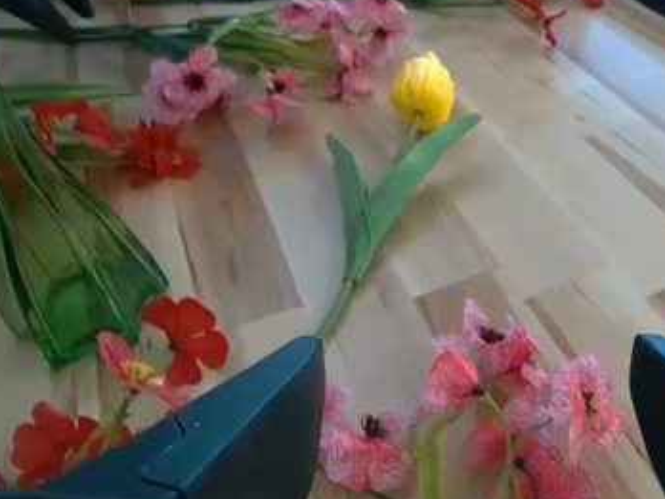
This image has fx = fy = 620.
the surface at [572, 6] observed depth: 18 in
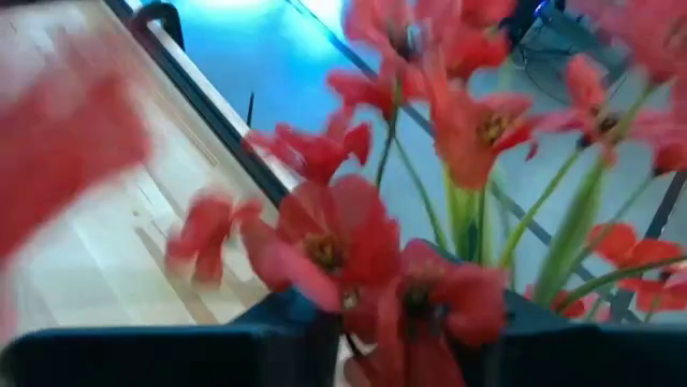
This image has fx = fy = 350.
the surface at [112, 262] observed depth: 14 in
